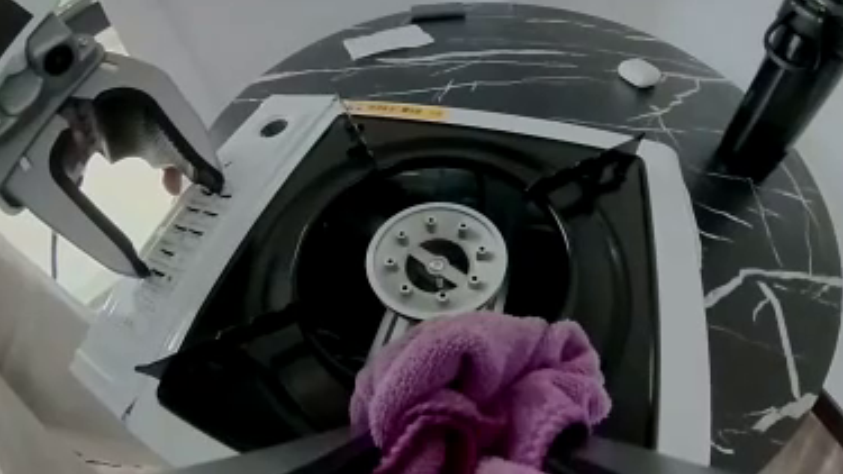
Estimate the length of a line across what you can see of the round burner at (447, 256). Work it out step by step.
Real size ~ 6.7 cm
Opposite edges: (366, 271), (503, 247)
Apparent size = sqrt((503 - 366)**2 + (271 - 247)**2) = 139 px
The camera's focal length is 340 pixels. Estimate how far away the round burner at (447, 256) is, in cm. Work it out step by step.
Depth = focal length * real size / apparent size = 340 * 6.7 / 139 = 16.4 cm
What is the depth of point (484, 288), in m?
0.15
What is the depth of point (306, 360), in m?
0.14
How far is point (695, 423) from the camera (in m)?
0.11
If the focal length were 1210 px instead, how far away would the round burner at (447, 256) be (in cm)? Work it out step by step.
Depth = focal length * real size / apparent size = 1210 * 6.7 / 139 = 58.3 cm
